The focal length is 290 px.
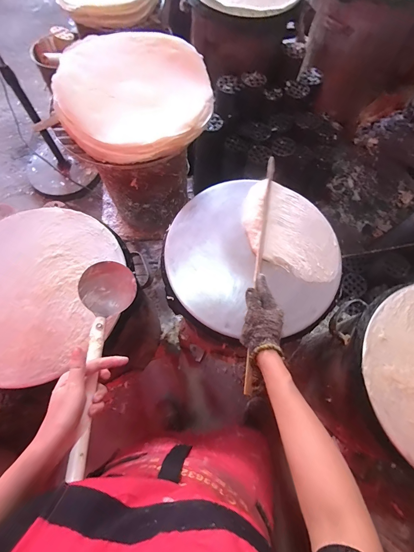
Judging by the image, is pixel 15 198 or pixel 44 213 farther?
pixel 15 198

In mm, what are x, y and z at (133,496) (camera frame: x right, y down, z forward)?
(-78, 232, 302)

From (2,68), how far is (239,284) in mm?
1312

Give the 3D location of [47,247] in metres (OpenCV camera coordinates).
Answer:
(-0.348, -0.063, 0.626)

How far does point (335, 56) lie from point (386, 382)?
4.182 feet

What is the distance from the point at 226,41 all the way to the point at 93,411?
126.1cm

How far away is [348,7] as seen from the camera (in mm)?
1019

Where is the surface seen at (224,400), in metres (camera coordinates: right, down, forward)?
(0.080, 0.551, 1.277)

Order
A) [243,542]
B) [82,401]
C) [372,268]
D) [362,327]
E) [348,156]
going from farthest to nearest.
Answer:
[348,156] → [372,268] → [362,327] → [82,401] → [243,542]

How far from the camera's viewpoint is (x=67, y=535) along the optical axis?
0.768 ft

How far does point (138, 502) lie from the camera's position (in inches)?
11.60

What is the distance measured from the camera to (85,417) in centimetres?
38.5

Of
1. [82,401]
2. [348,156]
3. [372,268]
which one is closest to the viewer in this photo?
[82,401]

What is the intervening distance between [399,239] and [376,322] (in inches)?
24.96

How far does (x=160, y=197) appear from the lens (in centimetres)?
88.6

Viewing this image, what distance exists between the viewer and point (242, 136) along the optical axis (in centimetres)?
118.4

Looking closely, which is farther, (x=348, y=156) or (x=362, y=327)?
(x=348, y=156)

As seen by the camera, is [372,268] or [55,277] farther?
[372,268]

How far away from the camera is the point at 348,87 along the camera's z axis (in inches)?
52.04

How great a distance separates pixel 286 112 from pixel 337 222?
0.645 meters

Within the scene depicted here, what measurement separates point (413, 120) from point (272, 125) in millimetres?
740

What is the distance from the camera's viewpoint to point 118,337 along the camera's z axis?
58.4cm

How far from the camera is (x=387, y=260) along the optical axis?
1.121 meters
